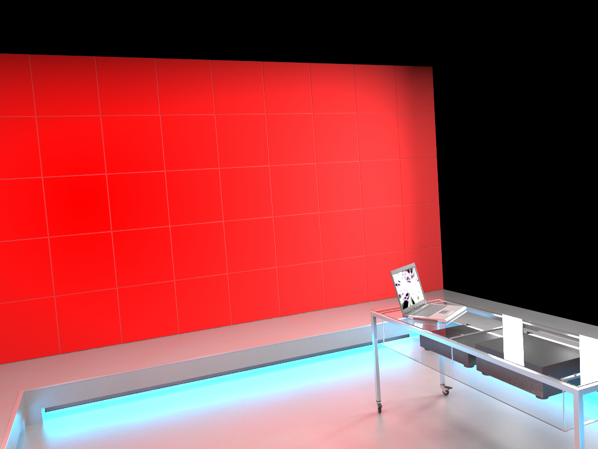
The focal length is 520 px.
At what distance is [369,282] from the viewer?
5.54m

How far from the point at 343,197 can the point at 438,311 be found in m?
2.41

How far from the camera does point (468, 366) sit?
110 inches

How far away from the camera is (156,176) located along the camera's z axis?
4645 mm

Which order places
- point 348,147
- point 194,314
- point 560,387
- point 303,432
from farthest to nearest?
point 348,147, point 194,314, point 303,432, point 560,387

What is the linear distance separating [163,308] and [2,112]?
6.88 feet

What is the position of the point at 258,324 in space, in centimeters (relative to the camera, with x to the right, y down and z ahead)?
(-39, 95, 494)

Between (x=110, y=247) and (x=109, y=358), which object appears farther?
(x=110, y=247)

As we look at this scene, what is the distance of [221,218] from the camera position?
4890mm

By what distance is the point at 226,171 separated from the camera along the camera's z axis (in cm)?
489

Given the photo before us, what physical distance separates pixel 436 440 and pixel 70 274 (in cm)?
318

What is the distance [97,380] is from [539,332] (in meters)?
2.97

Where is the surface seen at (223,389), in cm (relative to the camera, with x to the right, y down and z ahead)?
(-59, 128, 402)

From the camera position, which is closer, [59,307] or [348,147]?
[59,307]

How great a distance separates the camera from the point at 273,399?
3.77 meters

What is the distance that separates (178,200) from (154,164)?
38cm

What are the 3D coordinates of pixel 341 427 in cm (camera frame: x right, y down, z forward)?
(27, 128, 325)

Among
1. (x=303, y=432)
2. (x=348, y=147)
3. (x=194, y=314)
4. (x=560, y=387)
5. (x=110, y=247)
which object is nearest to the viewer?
(x=560, y=387)

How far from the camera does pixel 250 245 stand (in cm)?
501

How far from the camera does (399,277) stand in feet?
10.5

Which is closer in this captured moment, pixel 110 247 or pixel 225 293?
pixel 110 247

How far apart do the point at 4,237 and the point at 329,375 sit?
286 centimetres

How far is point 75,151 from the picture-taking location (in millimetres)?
4380
